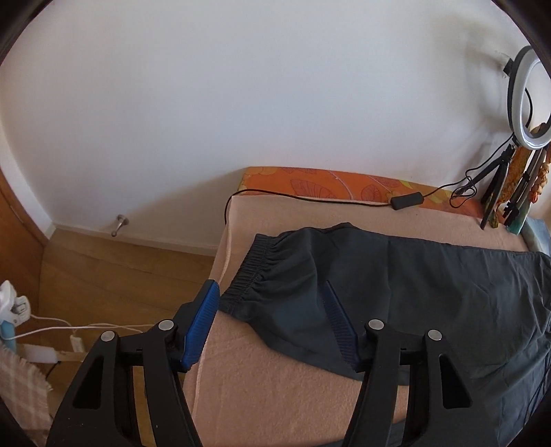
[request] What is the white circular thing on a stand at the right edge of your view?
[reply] A ring light
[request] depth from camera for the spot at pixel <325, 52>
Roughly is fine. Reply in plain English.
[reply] Depth: 23 cm.
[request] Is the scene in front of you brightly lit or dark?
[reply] Fairly brightly lit
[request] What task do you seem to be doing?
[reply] Handling or folding a garment
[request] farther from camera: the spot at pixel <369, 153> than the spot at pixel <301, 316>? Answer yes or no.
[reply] yes
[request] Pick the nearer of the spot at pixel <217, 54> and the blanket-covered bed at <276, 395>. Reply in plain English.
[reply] The blanket-covered bed at <276, 395> is the nearer one.
